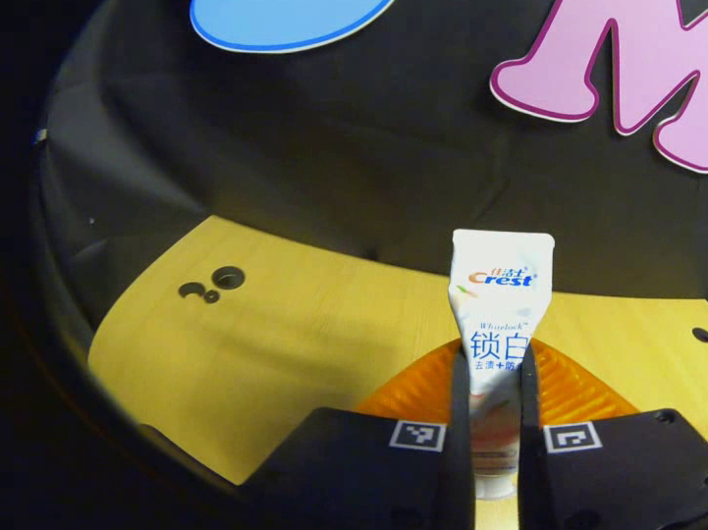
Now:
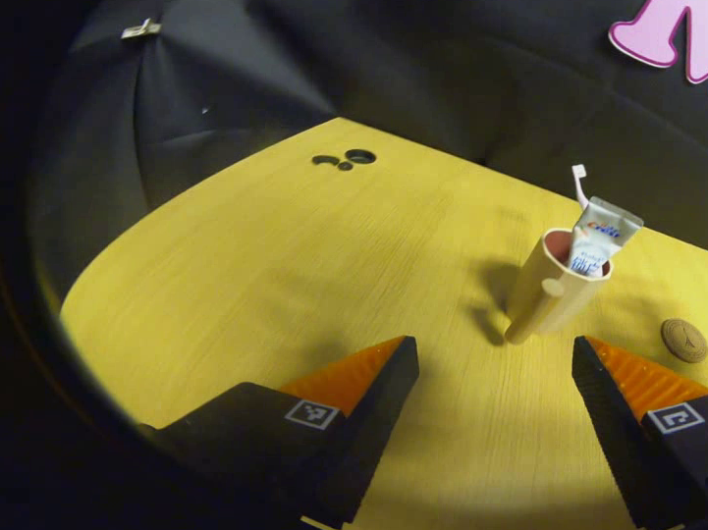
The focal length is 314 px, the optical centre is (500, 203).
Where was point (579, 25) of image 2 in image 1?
[450, 77]
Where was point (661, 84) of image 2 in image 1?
[578, 145]
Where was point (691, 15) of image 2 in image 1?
[618, 31]
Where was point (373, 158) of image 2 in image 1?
[242, 278]
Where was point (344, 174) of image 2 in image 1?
[211, 308]
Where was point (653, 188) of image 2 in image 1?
[582, 263]
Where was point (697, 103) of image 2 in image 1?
[632, 160]
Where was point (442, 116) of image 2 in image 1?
[305, 215]
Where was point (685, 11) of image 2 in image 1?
[609, 27]
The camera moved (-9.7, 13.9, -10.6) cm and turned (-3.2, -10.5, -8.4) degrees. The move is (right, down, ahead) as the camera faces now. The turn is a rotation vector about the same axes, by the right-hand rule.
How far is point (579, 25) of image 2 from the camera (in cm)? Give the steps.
Same point in image 1: (450, 77)
Lens distortion: too large to triangulate
Estimated depth: about 39.7 cm
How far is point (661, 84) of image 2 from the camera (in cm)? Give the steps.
Same point in image 1: (578, 145)
Lens distortion: too large to triangulate
Estimated depth: about 43.2 cm
